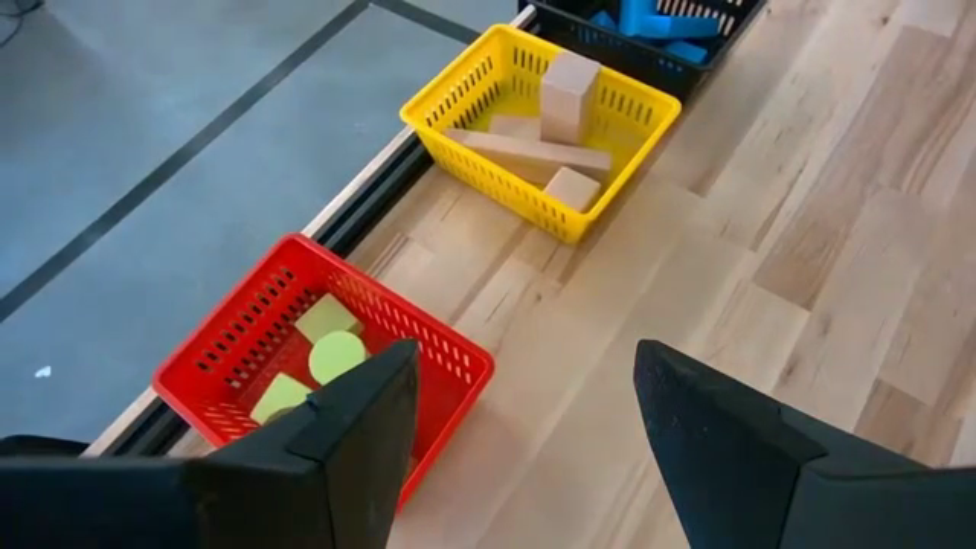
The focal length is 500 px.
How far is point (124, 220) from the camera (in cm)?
138.8
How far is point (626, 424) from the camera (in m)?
0.285
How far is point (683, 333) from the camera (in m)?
0.306
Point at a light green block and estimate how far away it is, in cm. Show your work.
Position in the image: (327, 319)
Edge pixels: (312, 341), (345, 308)
Apparent span = sqrt((345 - 312)^2 + (341 - 308)^2) = 47 px
Actual span ≈ 2.8 cm
Distance = focal length * actual span / apparent span = 500 * 2.8 / 47 = 29.8 cm
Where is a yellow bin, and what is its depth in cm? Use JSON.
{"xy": [485, 86], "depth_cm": 38.1}
